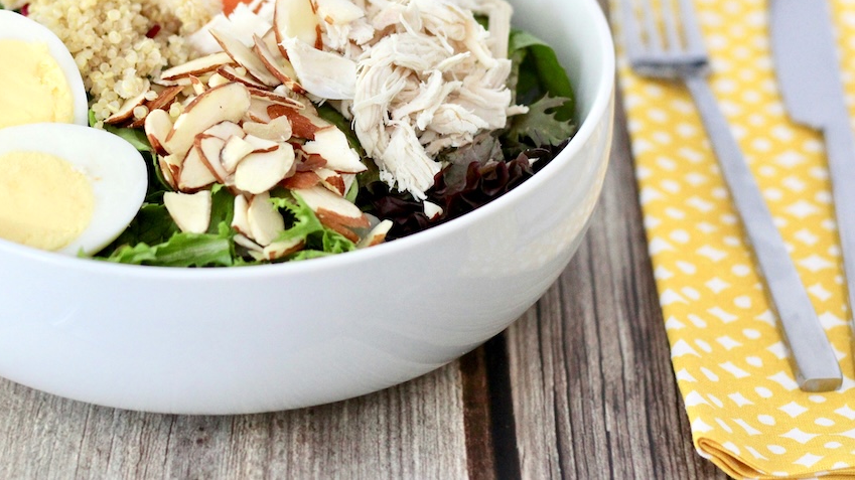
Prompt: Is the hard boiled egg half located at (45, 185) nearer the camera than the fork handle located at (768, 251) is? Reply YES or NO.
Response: YES

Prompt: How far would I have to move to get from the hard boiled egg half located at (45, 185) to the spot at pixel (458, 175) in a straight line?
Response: 10.9 cm

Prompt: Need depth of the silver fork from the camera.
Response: 47.1 cm

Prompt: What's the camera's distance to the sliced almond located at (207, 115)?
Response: 39.0 cm

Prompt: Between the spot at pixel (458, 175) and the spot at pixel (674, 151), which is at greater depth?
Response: the spot at pixel (674, 151)

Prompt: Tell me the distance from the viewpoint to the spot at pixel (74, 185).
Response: 37.4 cm

